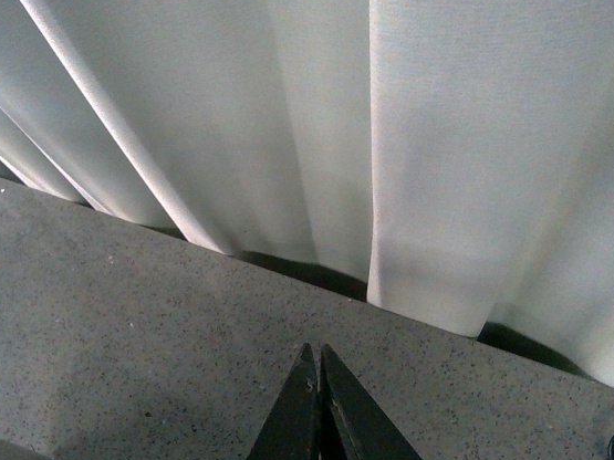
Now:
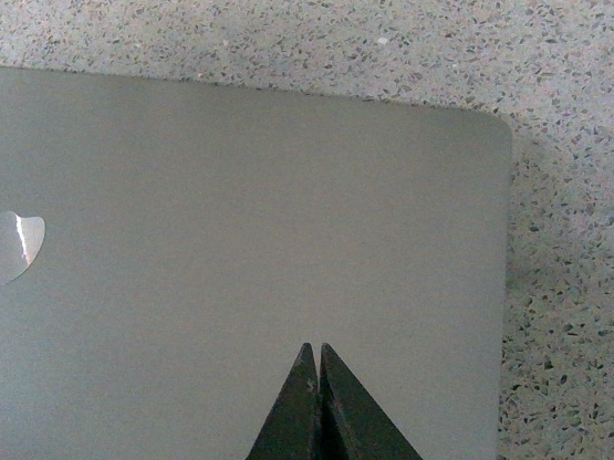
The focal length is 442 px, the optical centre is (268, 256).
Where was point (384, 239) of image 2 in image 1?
out of view
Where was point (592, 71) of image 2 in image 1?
out of view
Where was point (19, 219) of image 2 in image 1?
out of view
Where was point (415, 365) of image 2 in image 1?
out of view
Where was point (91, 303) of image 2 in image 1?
out of view
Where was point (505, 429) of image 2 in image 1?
out of view
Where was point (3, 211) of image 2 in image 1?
out of view
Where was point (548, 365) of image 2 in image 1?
out of view
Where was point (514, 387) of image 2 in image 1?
out of view
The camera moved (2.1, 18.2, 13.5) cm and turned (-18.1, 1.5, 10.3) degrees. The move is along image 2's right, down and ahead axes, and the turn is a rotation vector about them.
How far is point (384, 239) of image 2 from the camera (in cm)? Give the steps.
In image 1: out of view, so can't triangulate
Depth by eye ≈ 15.9 cm
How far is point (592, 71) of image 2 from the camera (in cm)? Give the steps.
In image 1: out of view, so can't triangulate
Depth by eye ≈ 16.7 cm
